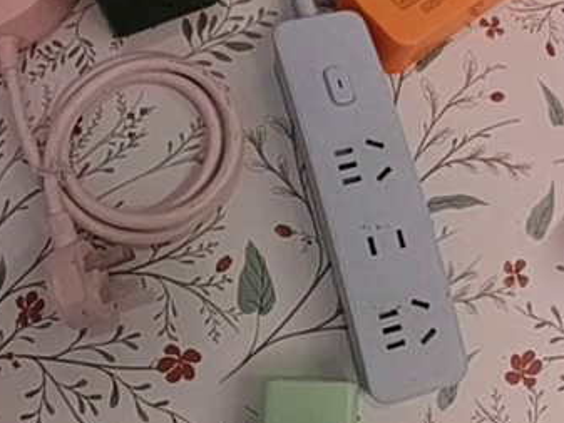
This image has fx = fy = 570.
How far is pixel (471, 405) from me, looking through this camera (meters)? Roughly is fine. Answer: The depth is 0.25 m.
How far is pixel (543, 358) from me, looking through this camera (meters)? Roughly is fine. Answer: The depth is 0.25 m.
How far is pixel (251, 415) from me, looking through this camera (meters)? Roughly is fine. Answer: The depth is 0.24 m.
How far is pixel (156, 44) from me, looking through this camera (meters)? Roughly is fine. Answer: The depth is 0.28 m.
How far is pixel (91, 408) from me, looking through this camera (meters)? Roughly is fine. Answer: The depth is 0.24 m.
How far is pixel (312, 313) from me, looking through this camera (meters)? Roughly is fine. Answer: The depth is 0.25 m.
